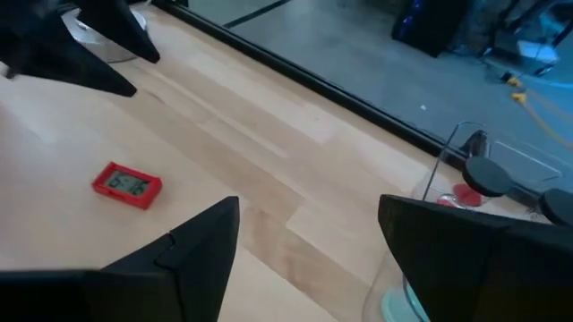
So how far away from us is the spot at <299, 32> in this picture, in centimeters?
Around 247.6 cm.
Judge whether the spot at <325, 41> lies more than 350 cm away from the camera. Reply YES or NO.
NO
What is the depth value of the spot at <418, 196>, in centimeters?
Maybe 38.4 cm.
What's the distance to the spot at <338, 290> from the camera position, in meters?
0.292 m.
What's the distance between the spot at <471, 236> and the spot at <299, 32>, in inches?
104.4 in or so.
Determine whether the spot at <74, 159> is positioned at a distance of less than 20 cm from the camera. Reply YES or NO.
NO
